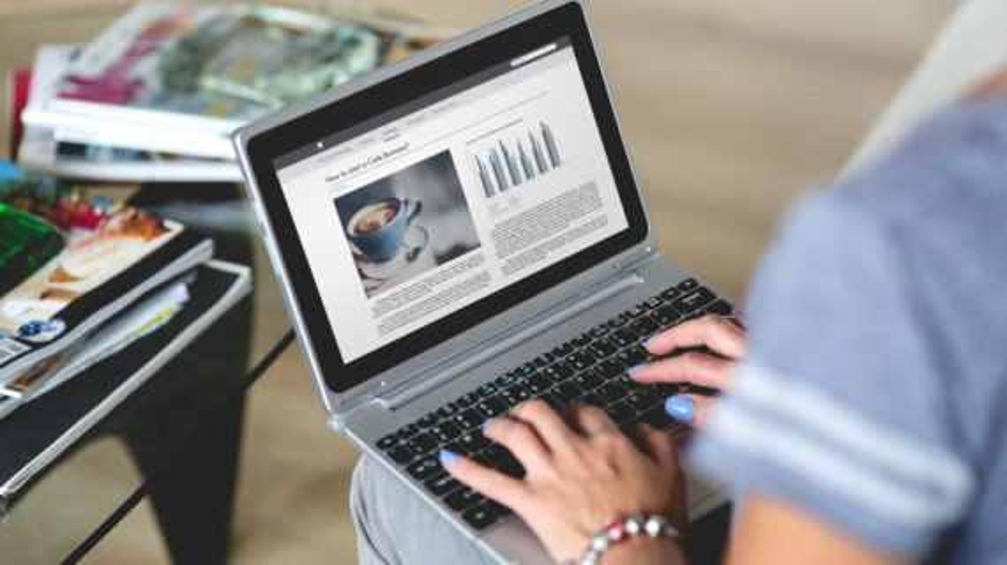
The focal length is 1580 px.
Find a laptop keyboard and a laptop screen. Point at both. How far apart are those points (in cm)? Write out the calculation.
Laptop keyboard: at (553, 385), depth ≈ 111.4 cm
Laptop screen: at (453, 196), depth ≈ 112.2 cm
Gap across the image ≈ 15.2 cm
Depth gap = 112.2 − 111.4 = 0.8 cm
Total distance = √(gap across the image² + depth gap²) = √(15.2² + 0.8²) = 15.2 cm
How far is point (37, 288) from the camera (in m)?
1.154
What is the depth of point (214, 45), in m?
1.432
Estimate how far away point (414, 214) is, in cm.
111.0
